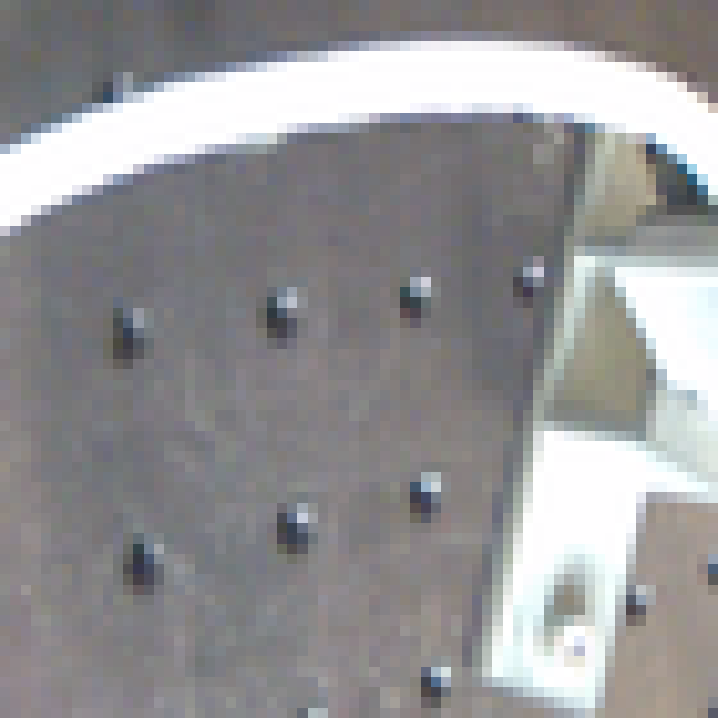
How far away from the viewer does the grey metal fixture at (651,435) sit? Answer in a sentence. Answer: Seen from the camera, the grey metal fixture at (651,435) lies at a depth of 16.9 centimetres.
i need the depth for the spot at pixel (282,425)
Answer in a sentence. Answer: From where the picture was taken, the spot at pixel (282,425) is about 16.4 centimetres away.
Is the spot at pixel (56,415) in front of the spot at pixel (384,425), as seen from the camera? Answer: Yes.
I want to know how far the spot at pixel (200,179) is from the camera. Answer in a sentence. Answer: From where the picture was taken, the spot at pixel (200,179) is about 15.6 centimetres away.
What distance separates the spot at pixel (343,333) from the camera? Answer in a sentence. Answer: The estimated depth of the spot at pixel (343,333) from the camera is 17.0 centimetres.
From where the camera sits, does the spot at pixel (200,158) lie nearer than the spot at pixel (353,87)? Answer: No.
